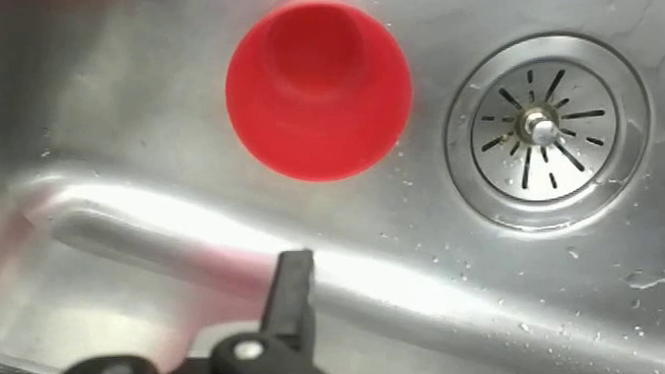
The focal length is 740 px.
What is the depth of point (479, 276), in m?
0.44
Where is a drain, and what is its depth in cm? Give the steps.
Position in the image: (547, 126)
Opposite edges: (447, 132), (647, 132)
Apparent size = 647 - 447 = 200 px
True size ≈ 11.0 cm
Depth = focal length · true size / apparent size = 740 · 11.0 / 200 = 40.7 cm
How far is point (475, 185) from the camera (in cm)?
41.7
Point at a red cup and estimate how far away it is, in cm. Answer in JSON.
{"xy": [317, 82], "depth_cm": 38.6}
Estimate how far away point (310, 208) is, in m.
0.41
